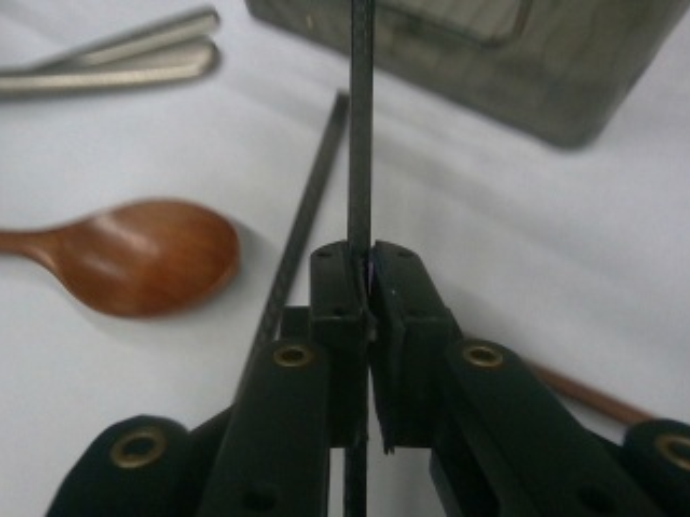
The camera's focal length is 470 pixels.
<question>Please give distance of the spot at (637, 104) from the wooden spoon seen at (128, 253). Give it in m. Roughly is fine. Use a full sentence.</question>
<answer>The estimated distance from the wooden spoon seen at (128, 253) to the spot at (637, 104) is 0.18 metres.</answer>
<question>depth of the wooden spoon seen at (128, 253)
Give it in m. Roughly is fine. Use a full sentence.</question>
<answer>From the viewpoint of this photo, the wooden spoon seen at (128, 253) is 0.15 metres away.</answer>
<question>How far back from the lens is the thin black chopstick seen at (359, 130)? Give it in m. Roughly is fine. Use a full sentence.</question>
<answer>In camera coordinates, the thin black chopstick seen at (359, 130) has a depth of 0.10 metres.</answer>
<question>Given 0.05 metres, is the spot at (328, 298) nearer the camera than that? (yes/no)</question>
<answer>No</answer>
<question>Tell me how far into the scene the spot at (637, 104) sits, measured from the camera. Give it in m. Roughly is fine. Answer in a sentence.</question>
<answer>The camera's distance to the spot at (637, 104) comes out to 0.17 metres.</answer>
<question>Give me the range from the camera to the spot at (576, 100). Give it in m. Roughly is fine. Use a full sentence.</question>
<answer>The camera sees the spot at (576, 100) at a depth of 0.14 metres.</answer>
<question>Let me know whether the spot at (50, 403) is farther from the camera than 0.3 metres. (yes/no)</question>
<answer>No</answer>
